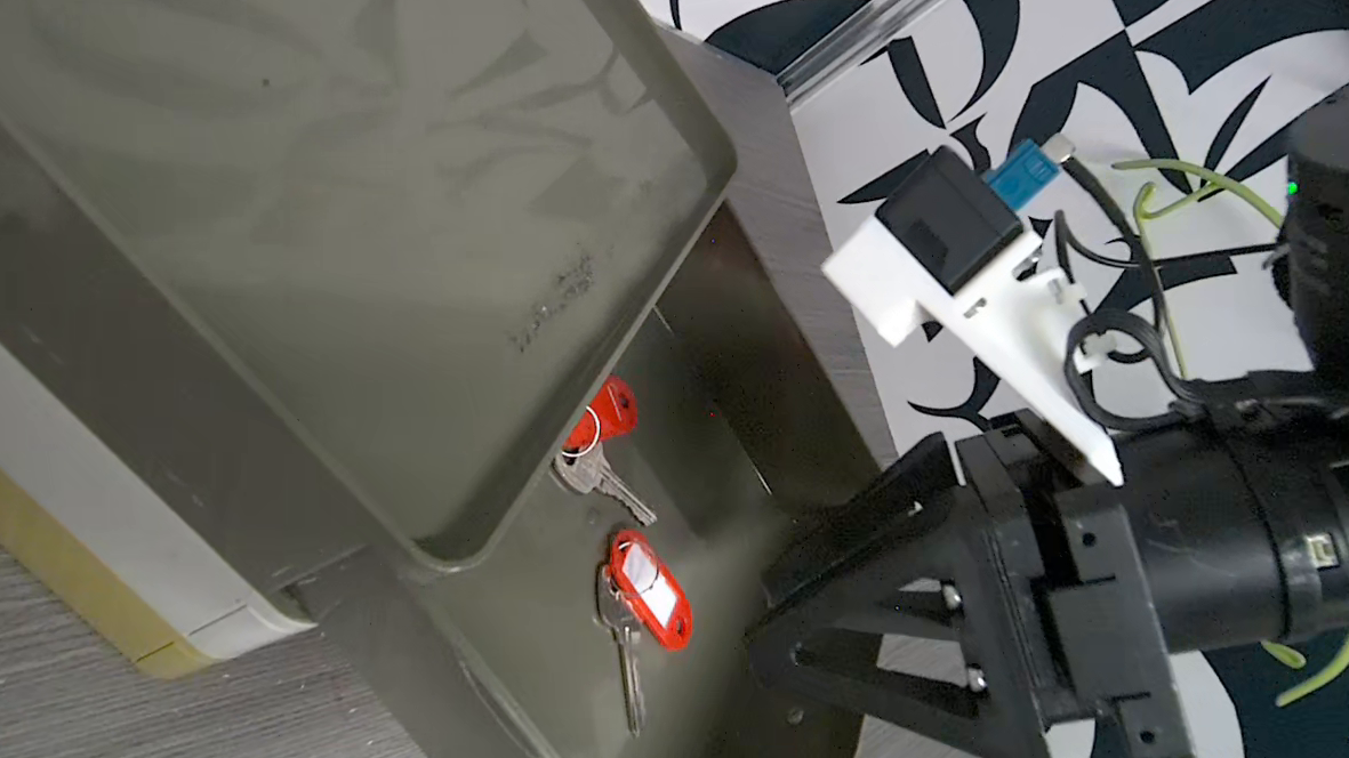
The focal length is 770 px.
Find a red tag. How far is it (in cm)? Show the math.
Position in the image: (640, 575)
Edge pixels: (612, 537), (687, 642)
Size in pixels = sqrt((687 - 612)**2 + (642 - 537)**2) = 129 px
Real size ~ 4.9 cm
Depth = focal length * real size / size in pixels = 770 * 4.9 / 129 = 29.2 cm
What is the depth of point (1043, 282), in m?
0.193
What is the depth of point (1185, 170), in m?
0.656
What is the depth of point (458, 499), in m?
0.161
